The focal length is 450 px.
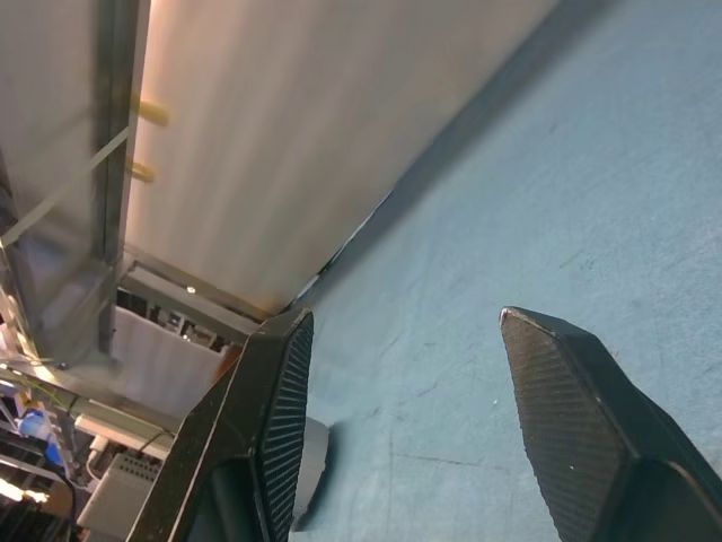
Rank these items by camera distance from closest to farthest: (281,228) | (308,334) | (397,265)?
(308,334) → (397,265) → (281,228)

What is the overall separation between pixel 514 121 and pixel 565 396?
0.371 metres

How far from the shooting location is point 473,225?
0.368 m

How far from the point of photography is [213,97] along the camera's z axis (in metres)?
0.657

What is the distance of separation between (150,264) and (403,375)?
82.6cm

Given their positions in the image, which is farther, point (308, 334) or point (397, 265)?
point (397, 265)

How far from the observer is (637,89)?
0.840 ft

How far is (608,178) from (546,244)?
48 mm

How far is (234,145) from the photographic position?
0.718 meters

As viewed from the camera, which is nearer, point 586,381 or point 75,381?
point 586,381

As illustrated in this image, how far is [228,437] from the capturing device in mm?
63

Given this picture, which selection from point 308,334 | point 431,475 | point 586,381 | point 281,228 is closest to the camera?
point 586,381

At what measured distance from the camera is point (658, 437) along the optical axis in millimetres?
61

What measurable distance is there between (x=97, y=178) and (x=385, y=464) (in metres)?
0.657

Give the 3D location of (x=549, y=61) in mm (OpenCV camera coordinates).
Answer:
(170, -184, 387)

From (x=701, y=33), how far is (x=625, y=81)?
0.042 meters

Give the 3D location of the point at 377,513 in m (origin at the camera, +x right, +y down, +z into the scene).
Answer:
(0.014, 0.155, 0.285)

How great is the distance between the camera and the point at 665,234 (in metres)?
0.192

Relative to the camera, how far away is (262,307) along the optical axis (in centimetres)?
103.2

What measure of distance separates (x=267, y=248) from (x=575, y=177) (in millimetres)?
679

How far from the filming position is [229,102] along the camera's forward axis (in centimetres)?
65.8

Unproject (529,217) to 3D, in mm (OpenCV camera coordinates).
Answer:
(115, -36, 294)

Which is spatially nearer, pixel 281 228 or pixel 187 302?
pixel 281 228
